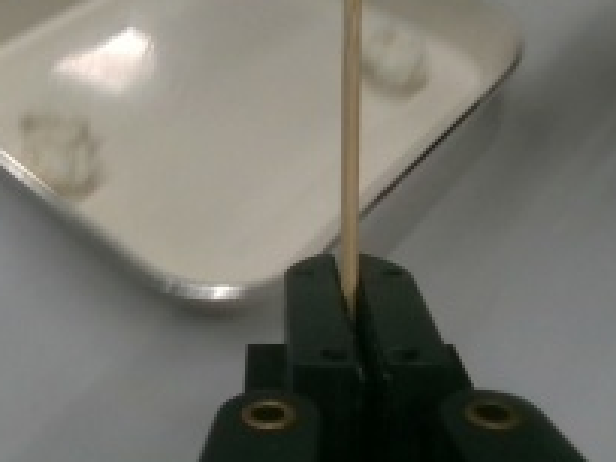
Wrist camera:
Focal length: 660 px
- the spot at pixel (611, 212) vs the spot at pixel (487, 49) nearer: The spot at pixel (611, 212).
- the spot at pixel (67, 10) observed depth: 23 cm.
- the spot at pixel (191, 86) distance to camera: 21 cm.
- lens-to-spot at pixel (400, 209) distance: 19 cm.
